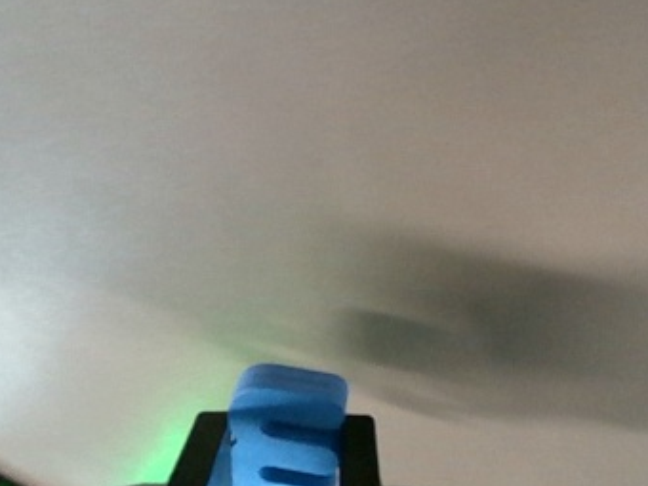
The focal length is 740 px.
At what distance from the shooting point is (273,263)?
0.553 ft

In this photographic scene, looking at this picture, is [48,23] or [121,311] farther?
[121,311]

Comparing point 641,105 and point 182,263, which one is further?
point 182,263

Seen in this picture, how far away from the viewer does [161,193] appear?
0.166m

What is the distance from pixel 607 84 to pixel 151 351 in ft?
0.531

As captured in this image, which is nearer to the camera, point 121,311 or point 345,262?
point 345,262

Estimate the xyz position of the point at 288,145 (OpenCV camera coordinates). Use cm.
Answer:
(-0.7, -1.9, 13.9)

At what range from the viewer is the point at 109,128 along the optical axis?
0.157 m

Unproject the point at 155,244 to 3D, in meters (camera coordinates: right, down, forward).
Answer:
(-0.041, 0.000, 0.182)

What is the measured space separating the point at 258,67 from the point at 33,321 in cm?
15.3

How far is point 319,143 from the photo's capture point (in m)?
0.136

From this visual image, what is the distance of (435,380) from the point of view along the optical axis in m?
0.177

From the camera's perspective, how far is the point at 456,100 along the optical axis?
0.117m

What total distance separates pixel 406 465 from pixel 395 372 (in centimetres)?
4.6

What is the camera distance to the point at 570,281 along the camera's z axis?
0.137 m

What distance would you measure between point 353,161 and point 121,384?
15.1 centimetres

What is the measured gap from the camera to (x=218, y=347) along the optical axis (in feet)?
0.680

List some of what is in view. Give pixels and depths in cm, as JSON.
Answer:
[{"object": "small blue letter", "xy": [283, 443], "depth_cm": 15.4}]
